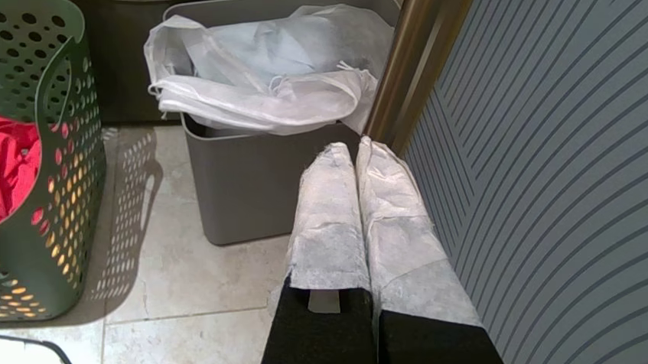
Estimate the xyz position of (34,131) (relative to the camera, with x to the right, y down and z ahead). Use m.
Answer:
(-0.419, -0.073, 0.696)

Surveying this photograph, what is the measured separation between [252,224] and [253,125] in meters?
0.251

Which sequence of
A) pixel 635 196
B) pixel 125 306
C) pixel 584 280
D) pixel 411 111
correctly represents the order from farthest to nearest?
1. pixel 125 306
2. pixel 411 111
3. pixel 584 280
4. pixel 635 196

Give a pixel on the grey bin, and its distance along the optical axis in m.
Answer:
[251,191], 0.692 m

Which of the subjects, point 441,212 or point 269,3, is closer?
point 441,212

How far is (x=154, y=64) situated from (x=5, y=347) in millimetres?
345

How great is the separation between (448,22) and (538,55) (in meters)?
0.063

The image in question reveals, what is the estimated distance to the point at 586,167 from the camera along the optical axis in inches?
11.21

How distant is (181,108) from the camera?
0.572 metres

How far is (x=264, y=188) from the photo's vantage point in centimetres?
69.2

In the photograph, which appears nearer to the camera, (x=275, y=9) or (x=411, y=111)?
(x=411, y=111)

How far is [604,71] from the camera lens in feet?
0.882

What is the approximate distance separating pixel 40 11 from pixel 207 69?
0.271m

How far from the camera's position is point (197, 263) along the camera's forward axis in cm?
79.1

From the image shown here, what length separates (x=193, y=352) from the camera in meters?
0.710

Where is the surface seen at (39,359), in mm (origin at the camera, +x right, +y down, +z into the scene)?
(-261, 163, 443)

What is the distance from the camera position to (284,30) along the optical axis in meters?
0.650

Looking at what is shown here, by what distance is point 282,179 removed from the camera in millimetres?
682
